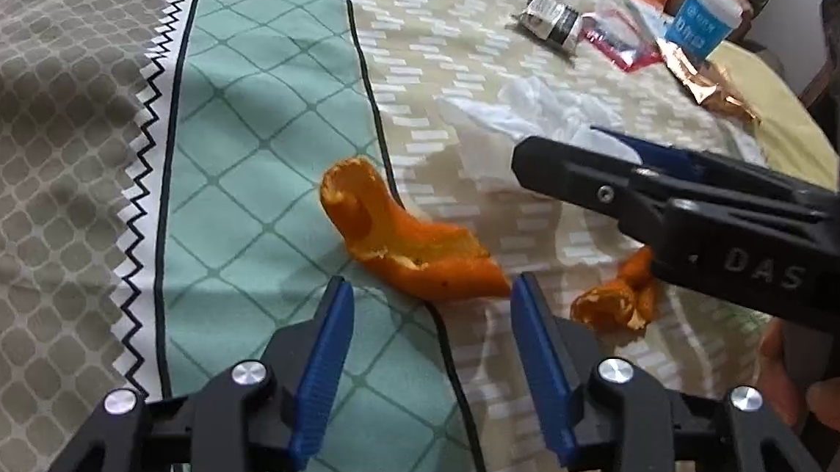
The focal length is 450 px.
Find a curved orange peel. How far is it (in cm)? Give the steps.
Pixel: (405, 233)
Endpoints: (320, 182), (486, 298)
Apparent size = sqrt((486 - 320)^2 + (298 - 182)^2) = 203 px
Actual size ≈ 6.0 cm
Distance from the camera = focal length * actual size / apparent size = 450 * 6.0 / 203 = 13.3 cm
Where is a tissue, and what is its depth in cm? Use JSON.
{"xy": [530, 116], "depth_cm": 18.6}
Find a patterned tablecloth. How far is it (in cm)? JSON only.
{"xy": [67, 138], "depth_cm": 11.7}
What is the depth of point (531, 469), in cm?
11.0
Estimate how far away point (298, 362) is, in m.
0.08
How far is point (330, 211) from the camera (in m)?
0.13
